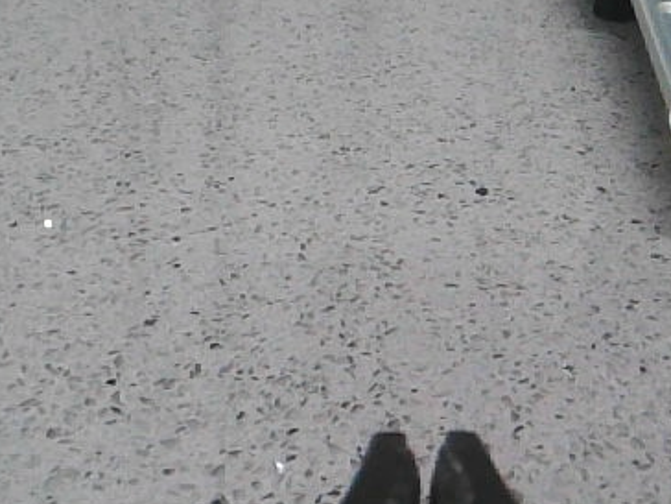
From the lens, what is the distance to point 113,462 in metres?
0.183

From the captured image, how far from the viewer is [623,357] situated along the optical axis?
0.207 meters

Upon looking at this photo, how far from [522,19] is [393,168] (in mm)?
141

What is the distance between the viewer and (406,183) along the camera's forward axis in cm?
26.9

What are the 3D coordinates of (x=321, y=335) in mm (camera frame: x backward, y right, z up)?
(-213, -3, -19)

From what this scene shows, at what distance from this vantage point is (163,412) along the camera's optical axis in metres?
0.193

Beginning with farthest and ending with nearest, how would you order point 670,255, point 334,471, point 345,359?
point 670,255
point 345,359
point 334,471

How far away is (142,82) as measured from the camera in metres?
0.320

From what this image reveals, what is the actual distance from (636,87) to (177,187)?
172 mm

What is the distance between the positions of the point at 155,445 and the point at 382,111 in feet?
0.513

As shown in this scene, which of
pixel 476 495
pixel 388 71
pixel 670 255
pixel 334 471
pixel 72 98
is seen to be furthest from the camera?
pixel 388 71

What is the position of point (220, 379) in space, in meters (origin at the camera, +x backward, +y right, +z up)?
(-0.201, -0.025, -0.028)

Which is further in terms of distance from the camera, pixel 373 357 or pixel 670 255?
pixel 670 255

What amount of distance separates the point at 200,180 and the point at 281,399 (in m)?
0.093

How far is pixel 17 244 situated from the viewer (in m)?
0.241

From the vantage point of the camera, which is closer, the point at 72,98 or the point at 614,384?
the point at 614,384

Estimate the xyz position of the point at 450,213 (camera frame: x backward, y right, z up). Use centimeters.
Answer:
(-25.5, 3.3, 1.1)

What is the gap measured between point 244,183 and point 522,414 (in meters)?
0.114

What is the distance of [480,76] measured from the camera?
1.088 ft

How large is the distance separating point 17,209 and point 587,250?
154 mm

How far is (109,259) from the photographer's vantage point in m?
0.236

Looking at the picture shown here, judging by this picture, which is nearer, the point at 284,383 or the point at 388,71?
the point at 284,383

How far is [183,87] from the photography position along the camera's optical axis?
1.039 feet
